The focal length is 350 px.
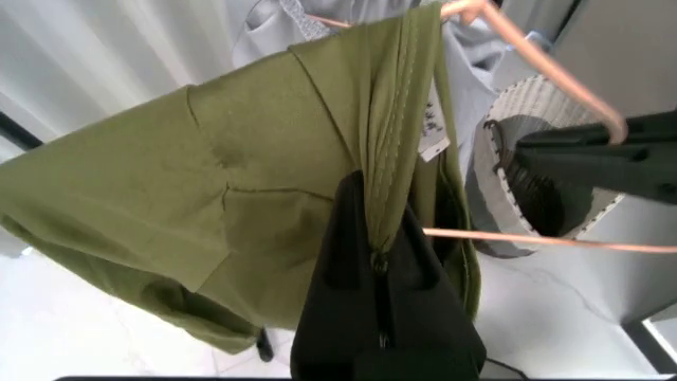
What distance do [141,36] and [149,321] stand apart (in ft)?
3.102

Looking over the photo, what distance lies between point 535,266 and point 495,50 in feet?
3.306

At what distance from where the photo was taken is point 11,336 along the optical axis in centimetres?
122.4

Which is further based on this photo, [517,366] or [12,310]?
[12,310]

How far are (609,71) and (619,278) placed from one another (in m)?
0.804

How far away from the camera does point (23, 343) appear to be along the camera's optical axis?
1.206 m

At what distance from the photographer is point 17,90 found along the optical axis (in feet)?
2.954

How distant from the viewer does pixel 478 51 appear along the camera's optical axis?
15.87 inches

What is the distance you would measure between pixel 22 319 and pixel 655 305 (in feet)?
7.186

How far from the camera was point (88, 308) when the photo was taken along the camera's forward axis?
124.6cm

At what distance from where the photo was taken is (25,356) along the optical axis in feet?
3.890

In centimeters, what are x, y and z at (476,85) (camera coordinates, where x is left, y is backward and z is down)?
(-16.9, -41.6, -13.2)

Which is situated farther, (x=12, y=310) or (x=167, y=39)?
(x=12, y=310)

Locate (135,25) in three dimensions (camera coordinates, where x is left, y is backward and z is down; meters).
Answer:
(0.574, -0.948, -0.472)

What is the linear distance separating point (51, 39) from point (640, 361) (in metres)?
1.894

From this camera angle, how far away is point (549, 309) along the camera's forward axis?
1.096 metres

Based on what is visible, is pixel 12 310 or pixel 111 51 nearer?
pixel 111 51

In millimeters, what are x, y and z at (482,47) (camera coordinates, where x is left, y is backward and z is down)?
(-169, -398, -171)

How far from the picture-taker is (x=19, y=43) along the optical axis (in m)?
0.858

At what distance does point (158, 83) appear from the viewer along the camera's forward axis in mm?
1113
